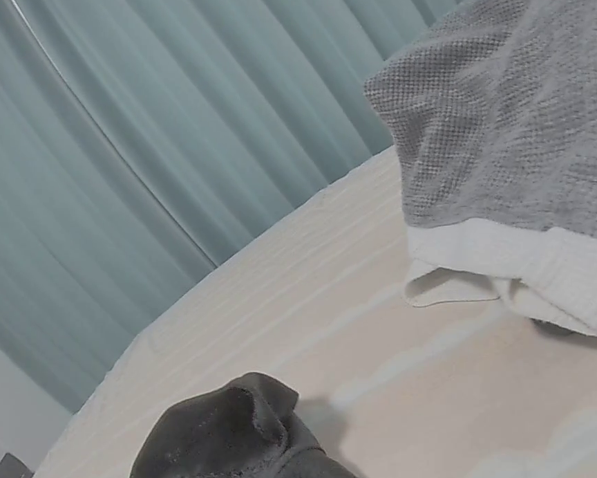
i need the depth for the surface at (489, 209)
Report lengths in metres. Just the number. 0.139
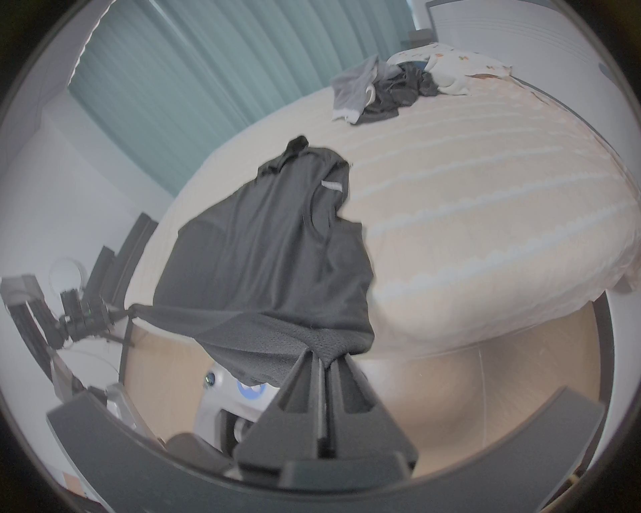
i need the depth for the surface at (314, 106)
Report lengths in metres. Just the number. 0.641
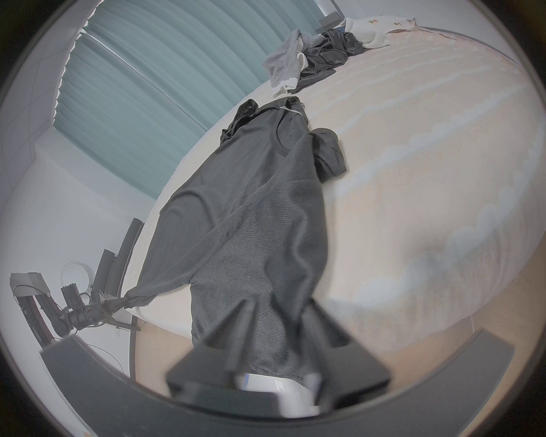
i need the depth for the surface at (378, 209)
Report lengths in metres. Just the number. 0.085
